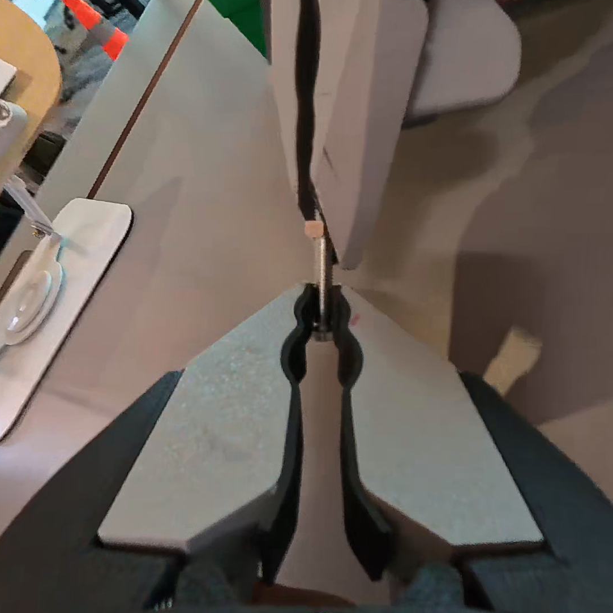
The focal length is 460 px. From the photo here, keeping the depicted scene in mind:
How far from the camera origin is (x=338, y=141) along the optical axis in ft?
0.37

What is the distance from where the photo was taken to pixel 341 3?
0.347 feet

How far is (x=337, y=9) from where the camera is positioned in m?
0.11

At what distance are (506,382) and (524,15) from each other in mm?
197

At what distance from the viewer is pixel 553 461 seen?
73 mm

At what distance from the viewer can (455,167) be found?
22.0 centimetres

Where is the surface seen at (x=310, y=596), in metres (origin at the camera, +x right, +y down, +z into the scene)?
(0.002, 0.110, 0.166)

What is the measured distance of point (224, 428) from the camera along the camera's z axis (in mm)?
82

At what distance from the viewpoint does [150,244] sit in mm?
366

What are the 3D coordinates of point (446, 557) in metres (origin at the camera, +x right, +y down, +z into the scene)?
(0.020, 0.035, 0.061)

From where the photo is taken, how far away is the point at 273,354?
100mm

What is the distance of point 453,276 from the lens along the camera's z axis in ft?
0.64

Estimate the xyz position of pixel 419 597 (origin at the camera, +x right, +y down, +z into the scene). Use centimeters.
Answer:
(1.4, 3.7, 5.5)
